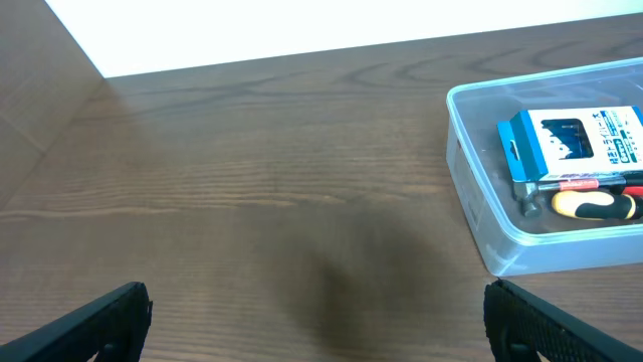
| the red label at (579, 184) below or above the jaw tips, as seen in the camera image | above |
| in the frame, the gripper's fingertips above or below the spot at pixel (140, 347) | above |
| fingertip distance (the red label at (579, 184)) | 35.1 cm |
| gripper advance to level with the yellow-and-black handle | 19.8 cm |
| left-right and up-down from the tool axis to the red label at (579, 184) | right 26.0 cm and down 7.5 cm |
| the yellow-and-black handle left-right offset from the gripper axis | right 26.1 cm |
